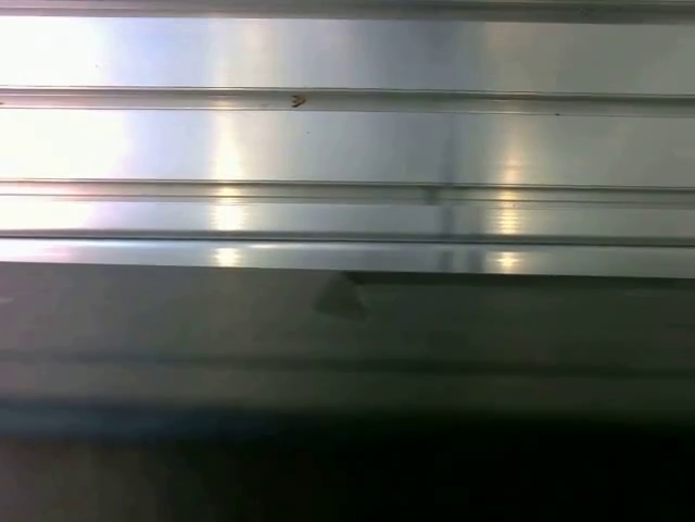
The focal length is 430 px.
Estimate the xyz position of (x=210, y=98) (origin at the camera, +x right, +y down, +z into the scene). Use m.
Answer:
(-0.059, -0.073, 0.188)

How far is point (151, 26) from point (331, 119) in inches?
3.38

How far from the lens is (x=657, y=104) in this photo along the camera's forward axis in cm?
19.3

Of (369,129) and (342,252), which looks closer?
(369,129)

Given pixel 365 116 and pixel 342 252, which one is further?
pixel 342 252

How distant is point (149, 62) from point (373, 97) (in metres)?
0.097

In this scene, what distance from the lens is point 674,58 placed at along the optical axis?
184mm

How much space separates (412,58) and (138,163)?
13.4 cm

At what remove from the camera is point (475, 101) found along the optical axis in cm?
19.2

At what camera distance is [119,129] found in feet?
0.636

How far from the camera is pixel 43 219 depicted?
0.216 meters

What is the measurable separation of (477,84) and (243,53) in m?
0.102

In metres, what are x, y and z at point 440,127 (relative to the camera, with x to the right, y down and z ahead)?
(0.044, -0.064, 0.198)

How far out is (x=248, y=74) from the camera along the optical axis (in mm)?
185

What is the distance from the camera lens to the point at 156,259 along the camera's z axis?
0.737 ft

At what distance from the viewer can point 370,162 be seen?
20.1 centimetres

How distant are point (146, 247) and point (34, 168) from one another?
0.061 metres

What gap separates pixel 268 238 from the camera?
22.7cm

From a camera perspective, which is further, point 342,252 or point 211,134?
point 342,252

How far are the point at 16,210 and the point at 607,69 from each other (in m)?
0.286

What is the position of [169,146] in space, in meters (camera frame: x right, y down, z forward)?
(-0.081, -0.055, 0.197)
